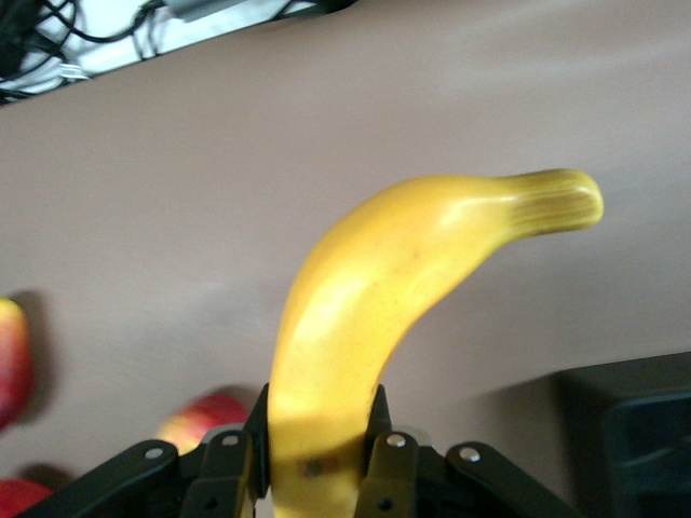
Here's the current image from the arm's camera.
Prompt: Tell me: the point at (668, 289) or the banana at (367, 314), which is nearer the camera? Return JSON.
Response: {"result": "banana at (367, 314)"}

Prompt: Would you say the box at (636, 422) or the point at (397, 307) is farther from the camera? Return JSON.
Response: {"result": "box at (636, 422)"}

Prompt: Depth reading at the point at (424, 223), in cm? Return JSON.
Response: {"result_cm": 11.2}

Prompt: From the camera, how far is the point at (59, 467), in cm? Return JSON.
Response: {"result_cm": 37.5}

